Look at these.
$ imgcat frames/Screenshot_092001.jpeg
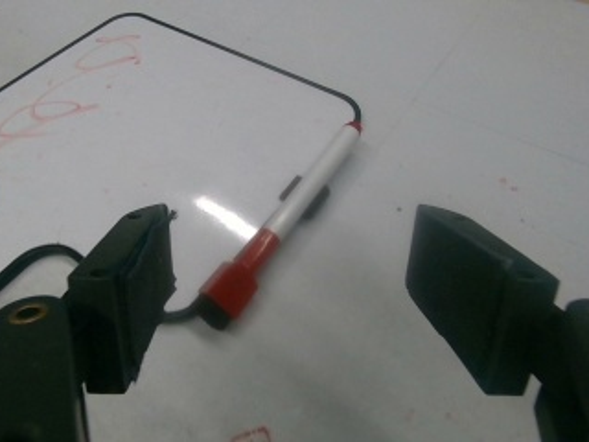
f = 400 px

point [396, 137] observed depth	221 mm.
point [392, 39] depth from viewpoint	271 mm.
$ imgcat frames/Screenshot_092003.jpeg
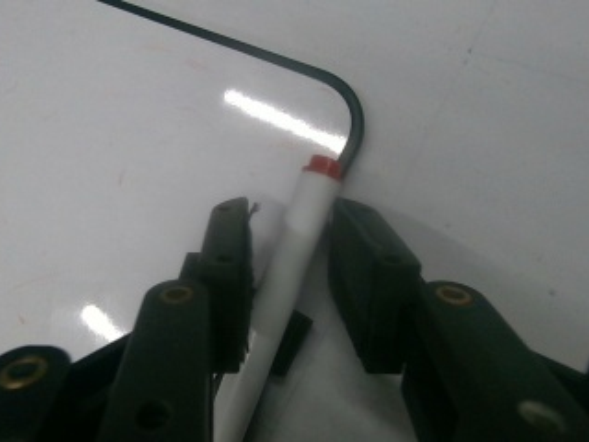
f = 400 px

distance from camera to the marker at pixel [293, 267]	91 mm.
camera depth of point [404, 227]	112 mm.
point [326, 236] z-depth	106 mm.
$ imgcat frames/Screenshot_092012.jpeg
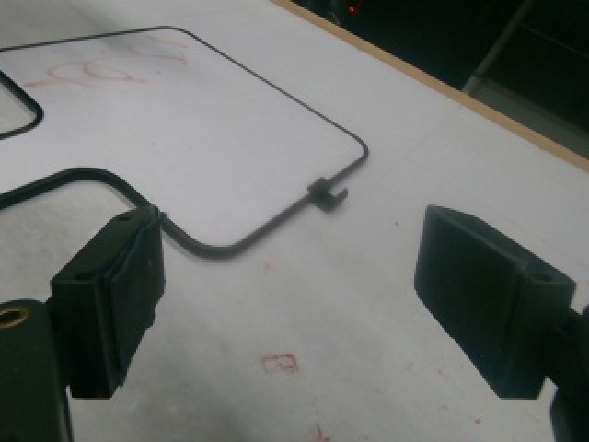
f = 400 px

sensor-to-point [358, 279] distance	195 mm.
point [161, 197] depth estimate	185 mm.
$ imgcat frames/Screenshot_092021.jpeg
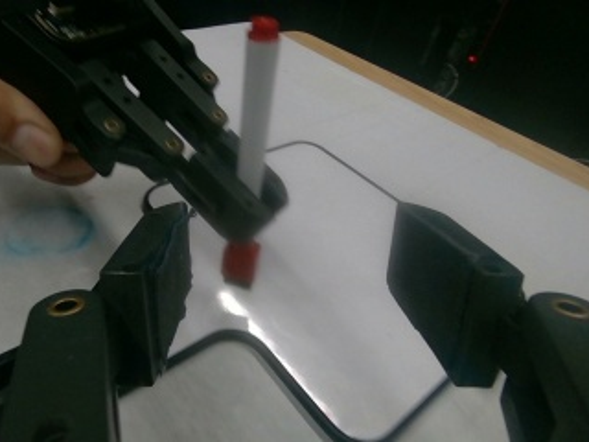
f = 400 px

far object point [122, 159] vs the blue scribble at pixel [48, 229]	The blue scribble at pixel [48, 229].
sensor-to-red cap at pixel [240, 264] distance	180 mm.
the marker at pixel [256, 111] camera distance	142 mm.
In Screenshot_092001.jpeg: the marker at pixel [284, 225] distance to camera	178 mm.
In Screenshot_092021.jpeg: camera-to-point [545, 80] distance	1579 mm.
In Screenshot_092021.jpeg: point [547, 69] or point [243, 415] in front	Point [243, 415].
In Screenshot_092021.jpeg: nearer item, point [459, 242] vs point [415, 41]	Point [459, 242].
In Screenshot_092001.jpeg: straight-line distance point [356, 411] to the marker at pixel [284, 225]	79 mm.
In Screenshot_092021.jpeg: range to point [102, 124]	132 mm.
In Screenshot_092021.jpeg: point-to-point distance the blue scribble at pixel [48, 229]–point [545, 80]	1813 mm.
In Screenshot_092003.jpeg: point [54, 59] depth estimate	144 mm.
